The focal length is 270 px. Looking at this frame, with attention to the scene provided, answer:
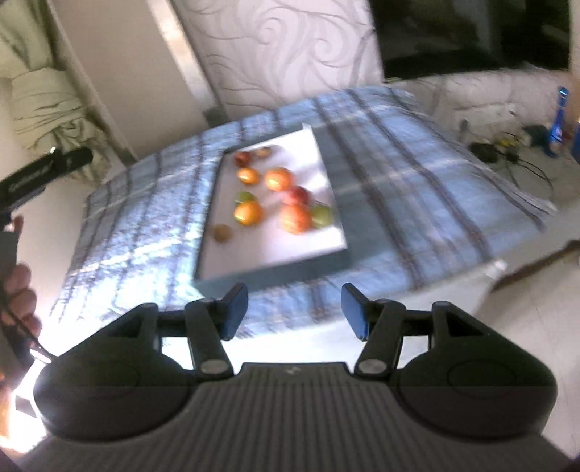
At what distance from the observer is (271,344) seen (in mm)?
276

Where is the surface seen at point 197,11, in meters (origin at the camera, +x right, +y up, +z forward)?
(-0.257, 0.563, 0.518)

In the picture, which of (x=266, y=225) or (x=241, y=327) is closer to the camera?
(x=241, y=327)

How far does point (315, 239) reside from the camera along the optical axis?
32.3 cm

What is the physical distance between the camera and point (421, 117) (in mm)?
491

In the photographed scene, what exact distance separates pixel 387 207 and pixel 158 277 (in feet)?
1.111

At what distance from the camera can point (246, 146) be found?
496 mm

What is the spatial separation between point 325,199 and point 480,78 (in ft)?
2.712

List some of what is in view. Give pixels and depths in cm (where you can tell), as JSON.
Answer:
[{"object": "grey-rimmed white tray", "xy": [300, 250]}, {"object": "blue bottle", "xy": [558, 120]}, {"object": "plaid cloth", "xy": [398, 174], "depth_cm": 36.4}, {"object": "red apple", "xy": [297, 196], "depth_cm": 34.7}]

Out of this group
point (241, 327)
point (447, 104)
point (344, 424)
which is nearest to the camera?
point (344, 424)

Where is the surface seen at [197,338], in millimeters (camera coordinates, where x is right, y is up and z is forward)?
(-27, -32, 67)

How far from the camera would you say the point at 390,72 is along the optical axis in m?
0.614

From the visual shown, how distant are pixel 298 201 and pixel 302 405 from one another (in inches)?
12.10

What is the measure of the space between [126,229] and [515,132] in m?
1.405

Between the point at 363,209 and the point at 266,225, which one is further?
the point at 266,225

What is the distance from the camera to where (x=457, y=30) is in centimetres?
50.2

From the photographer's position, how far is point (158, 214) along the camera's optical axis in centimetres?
49.5

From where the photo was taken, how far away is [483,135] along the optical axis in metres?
0.834
